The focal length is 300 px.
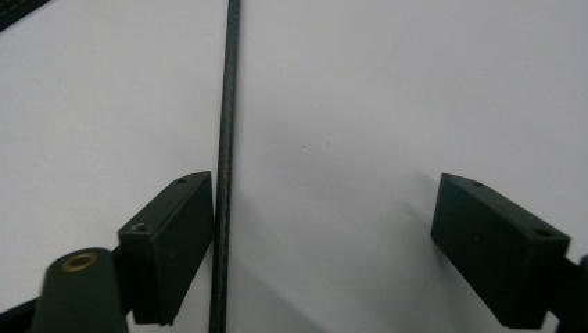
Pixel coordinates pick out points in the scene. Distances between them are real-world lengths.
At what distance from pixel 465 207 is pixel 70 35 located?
7.11 inches

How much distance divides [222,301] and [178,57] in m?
0.11

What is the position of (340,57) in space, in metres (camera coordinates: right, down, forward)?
(0.022, -0.050, 0.139)

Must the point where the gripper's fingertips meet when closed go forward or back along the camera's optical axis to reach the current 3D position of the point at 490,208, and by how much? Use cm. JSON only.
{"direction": "back", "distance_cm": 4.3}

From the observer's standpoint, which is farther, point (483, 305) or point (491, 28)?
point (491, 28)

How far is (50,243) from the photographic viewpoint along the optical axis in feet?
0.35

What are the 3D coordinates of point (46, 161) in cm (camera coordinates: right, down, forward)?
(-9.7, -0.2, 11.8)

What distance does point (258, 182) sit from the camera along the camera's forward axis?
115mm

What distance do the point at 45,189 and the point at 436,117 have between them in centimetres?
15.8

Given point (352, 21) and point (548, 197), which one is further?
point (352, 21)

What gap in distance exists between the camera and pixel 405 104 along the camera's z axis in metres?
0.13

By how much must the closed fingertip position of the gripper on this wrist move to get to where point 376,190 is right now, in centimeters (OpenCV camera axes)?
(2.3, 0.3, 0.2)

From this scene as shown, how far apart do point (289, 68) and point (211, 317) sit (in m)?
0.10

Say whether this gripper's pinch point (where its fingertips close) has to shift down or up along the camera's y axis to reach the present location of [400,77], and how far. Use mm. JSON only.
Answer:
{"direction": "up", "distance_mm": 47}

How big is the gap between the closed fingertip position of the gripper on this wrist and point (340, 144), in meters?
0.02

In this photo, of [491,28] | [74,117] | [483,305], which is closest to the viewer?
[483,305]

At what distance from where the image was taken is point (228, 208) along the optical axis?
112 mm

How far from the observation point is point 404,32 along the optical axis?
145 mm

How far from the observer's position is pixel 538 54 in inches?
5.54

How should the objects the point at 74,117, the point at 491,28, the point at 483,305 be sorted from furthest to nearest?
1. the point at 491,28
2. the point at 74,117
3. the point at 483,305

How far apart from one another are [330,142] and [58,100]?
11.8 cm

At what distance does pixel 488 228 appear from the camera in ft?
0.23

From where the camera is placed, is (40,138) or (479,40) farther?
(479,40)

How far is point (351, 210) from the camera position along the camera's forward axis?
4.40 inches

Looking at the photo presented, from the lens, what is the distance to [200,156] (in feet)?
0.39

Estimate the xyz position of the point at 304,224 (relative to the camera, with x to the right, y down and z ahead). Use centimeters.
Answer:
(0.4, 2.1, 11.0)

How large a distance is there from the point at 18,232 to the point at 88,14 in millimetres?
107
